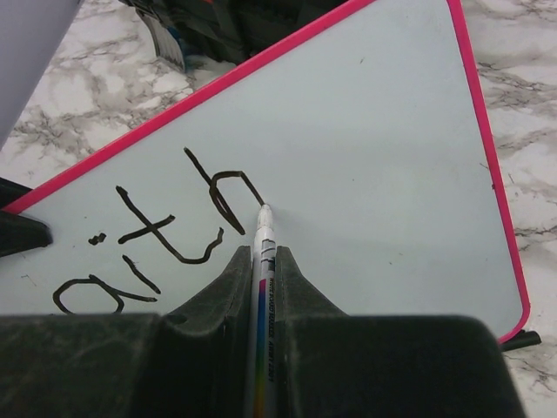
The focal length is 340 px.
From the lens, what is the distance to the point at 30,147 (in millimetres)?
524

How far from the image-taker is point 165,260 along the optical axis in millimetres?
193

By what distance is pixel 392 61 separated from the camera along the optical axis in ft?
0.563

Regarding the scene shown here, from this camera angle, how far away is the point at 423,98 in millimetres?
182

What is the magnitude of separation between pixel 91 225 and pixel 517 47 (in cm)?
46.3

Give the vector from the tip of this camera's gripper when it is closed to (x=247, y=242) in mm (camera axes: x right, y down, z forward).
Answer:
(-13, -1, 48)

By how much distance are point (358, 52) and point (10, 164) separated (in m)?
0.580

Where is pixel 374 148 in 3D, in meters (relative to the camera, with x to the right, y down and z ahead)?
(0.052, -0.034, 0.188)

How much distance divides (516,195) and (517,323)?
0.128 metres

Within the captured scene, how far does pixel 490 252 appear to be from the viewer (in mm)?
233

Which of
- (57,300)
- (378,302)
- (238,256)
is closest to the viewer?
(238,256)

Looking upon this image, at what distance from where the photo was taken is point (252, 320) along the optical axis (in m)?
0.108

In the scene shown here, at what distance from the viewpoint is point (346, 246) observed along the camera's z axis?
209 millimetres

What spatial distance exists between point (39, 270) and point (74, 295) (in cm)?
2.3

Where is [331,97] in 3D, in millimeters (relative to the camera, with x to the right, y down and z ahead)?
(25, -58, 173)

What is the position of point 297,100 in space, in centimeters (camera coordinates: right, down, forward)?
(0.8, -5.5, 17.1)

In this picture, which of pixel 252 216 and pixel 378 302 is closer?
pixel 252 216

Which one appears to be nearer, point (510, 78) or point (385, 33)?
point (385, 33)

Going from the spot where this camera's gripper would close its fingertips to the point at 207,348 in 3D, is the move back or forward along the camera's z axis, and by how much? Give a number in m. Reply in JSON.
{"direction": "back", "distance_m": 0.095}

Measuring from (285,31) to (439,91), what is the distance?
15.8 cm

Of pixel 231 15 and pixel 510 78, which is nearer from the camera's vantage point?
pixel 231 15

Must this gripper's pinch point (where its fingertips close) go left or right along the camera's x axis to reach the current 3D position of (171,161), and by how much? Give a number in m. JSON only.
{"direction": "left", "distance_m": 0.049}

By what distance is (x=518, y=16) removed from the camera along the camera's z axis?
1.300ft

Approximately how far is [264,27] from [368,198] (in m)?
0.198

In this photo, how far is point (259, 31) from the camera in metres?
0.311

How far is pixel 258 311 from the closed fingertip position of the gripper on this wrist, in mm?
41

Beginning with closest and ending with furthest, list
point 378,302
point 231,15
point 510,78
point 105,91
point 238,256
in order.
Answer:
point 238,256
point 378,302
point 231,15
point 510,78
point 105,91
